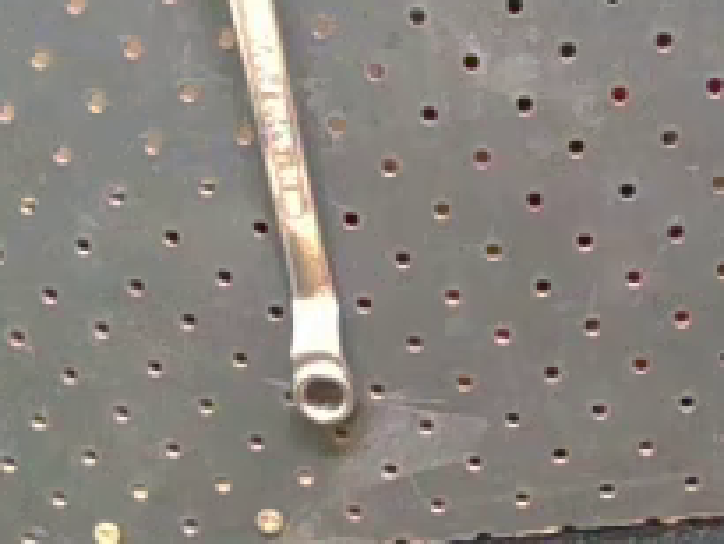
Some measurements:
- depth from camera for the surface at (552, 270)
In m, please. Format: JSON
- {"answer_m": 0.325}
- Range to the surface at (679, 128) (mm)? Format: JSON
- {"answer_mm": 310}
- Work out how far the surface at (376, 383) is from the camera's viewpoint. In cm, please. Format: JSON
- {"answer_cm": 34.3}
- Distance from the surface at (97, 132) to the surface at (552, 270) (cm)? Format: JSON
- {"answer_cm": 13.3}
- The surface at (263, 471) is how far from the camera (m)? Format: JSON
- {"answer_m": 0.356}
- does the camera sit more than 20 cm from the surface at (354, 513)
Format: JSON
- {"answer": true}
